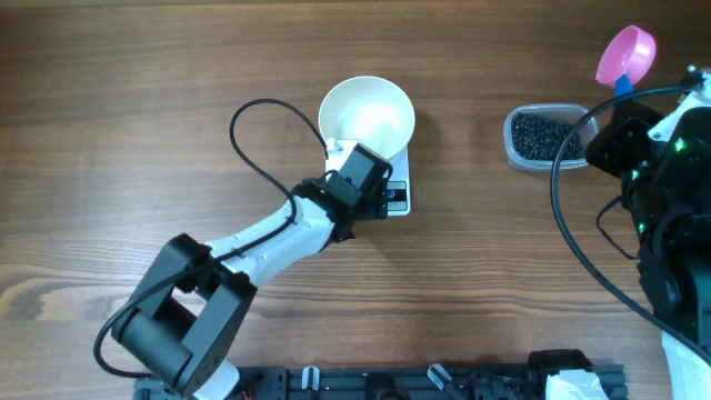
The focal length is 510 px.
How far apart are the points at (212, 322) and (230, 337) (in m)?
0.028
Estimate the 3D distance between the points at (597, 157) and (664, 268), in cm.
15.9
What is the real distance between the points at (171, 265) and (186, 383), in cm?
10.3
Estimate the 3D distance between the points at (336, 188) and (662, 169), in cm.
39.0
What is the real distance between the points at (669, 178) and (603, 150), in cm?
11.0
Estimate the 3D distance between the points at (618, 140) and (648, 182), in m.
0.065
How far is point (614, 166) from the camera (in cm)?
51.5
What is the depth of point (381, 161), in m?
0.689
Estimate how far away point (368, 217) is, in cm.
81.1
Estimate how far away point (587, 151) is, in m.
0.511
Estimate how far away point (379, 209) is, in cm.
82.8
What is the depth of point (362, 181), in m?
0.674
